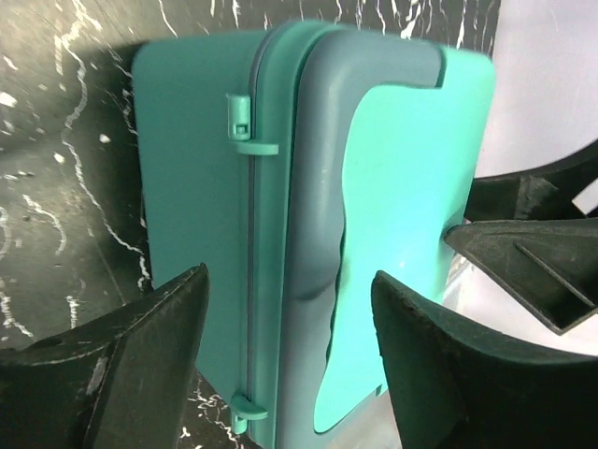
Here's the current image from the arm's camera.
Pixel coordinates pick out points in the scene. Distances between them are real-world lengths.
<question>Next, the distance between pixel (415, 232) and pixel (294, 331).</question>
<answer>approx 8.3cm</answer>
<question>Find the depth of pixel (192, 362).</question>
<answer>Its depth is about 12.4cm.</answer>
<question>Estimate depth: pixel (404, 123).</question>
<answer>That's 14.7cm.</answer>
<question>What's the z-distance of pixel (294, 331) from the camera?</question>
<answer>It's 14.8cm away.</answer>
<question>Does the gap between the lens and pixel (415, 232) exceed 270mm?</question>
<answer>No</answer>
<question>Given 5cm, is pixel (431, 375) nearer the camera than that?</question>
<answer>No</answer>
